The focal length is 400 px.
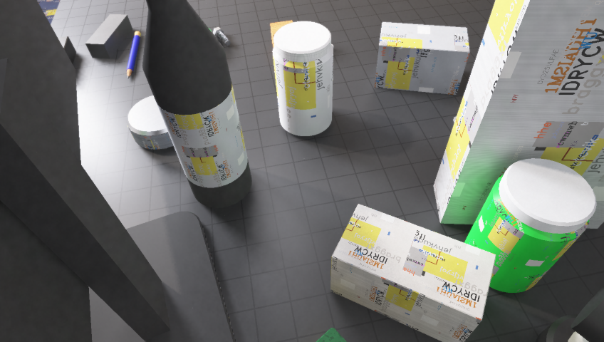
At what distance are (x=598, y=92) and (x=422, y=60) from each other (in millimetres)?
286

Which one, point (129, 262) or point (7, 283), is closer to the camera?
point (7, 283)

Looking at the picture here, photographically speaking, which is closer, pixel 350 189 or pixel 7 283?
pixel 7 283

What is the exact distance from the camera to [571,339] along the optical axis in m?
0.34

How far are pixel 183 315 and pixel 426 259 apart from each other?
0.24 m

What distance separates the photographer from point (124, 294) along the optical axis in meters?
0.32

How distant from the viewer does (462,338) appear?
0.36m

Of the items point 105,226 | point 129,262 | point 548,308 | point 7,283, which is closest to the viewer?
point 7,283

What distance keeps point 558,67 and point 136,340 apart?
0.43 m

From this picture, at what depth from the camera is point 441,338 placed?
1.231 feet

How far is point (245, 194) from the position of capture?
1.639 feet

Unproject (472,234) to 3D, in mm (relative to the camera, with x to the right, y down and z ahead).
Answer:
(171, 64, 406)

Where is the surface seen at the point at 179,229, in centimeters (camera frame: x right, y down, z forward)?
(-14.0, 6.7, 46.1)

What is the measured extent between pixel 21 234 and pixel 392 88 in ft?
1.71

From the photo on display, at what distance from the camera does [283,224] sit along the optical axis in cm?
47.2

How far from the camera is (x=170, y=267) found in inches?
16.96

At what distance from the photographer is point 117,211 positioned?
0.49m

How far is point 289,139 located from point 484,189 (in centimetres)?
26.1

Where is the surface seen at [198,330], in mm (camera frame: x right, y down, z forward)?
(-99, 153, 386)

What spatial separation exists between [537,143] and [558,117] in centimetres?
3.1

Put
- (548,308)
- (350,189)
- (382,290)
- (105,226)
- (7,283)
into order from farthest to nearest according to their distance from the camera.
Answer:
(350,189) → (548,308) → (382,290) → (105,226) → (7,283)

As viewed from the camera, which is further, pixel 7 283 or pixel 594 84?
pixel 594 84

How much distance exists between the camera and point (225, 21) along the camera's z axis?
776mm
